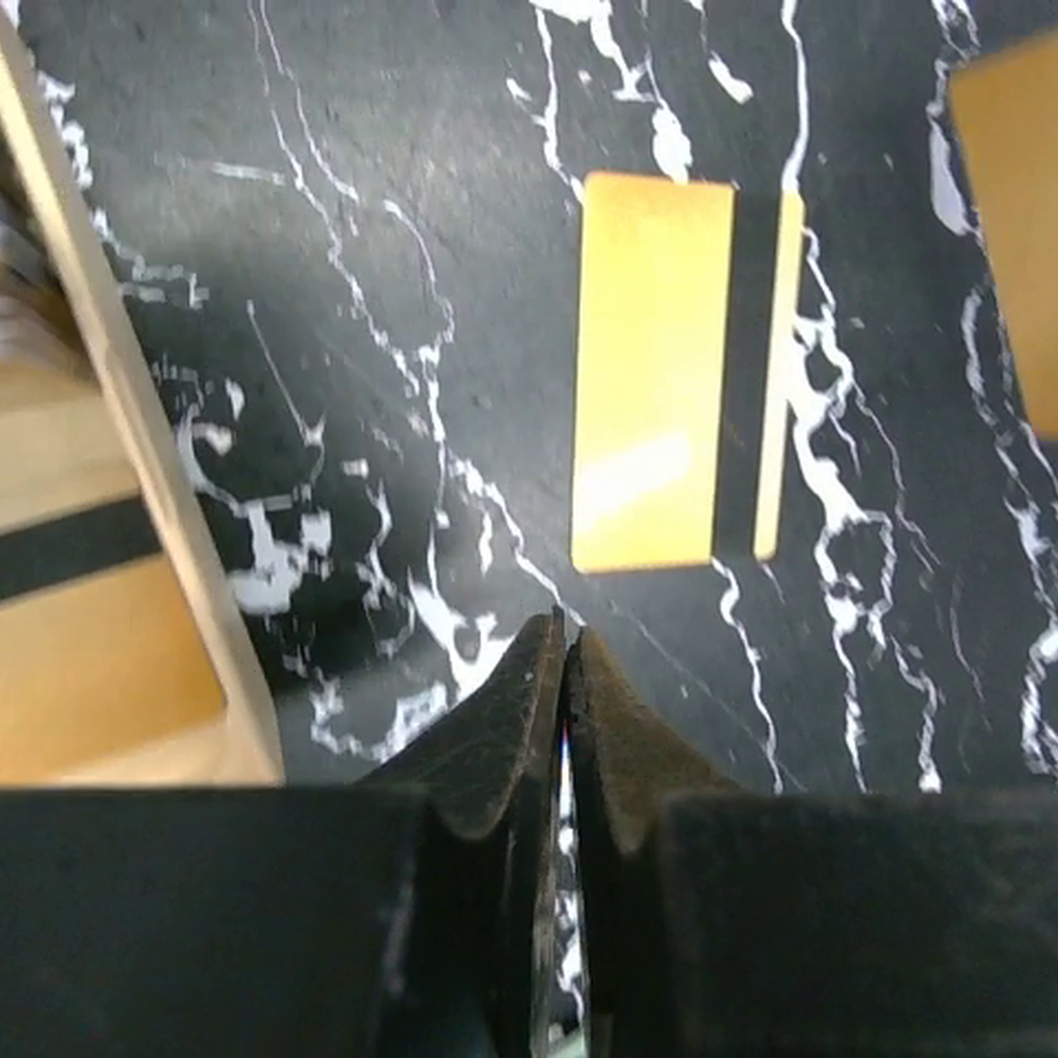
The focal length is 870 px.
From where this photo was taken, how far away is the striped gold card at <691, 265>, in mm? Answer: 191
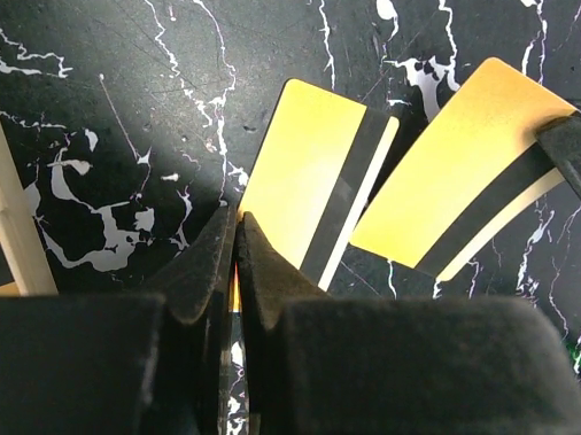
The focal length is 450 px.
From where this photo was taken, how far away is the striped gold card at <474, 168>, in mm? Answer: 169
